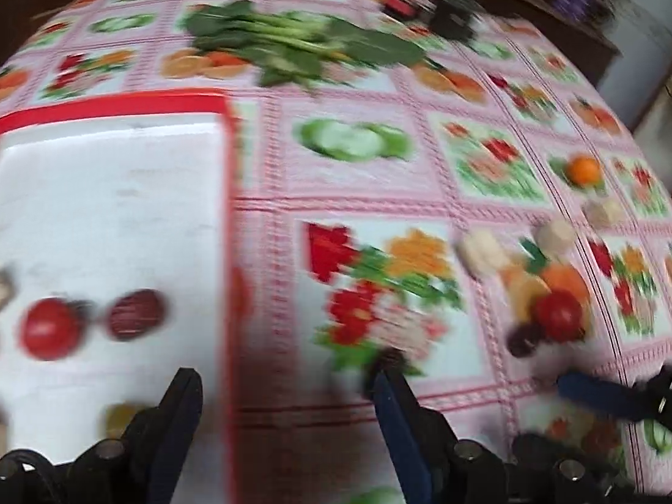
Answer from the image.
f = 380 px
> quick depth q: does the tomato at x=50, y=328 need to go farther from the cam or closer to the cam to get to the red-rimmed white tray at x=71, y=113? Format: JSON
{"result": "farther"}
> On screen, is the red-rimmed white tray at x=71, y=113 positioned down or up compared with the dark red fruit at x=135, y=314? Format: JSON
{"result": "up"}
> Considering the gripper fingers open to 0.9 centimetres, is the dark red fruit at x=135, y=314 too wide to fit between them? Format: JSON
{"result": true}
> What camera-frame translation would place the dark red fruit at x=135, y=314 exactly where the tomato at x=50, y=328 is (left/right, up/down, forward/back)? Report lengths in centimetres. Positive means right and down and forward. Format: JSON
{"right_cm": -3.8, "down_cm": 0.6, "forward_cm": -1.6}
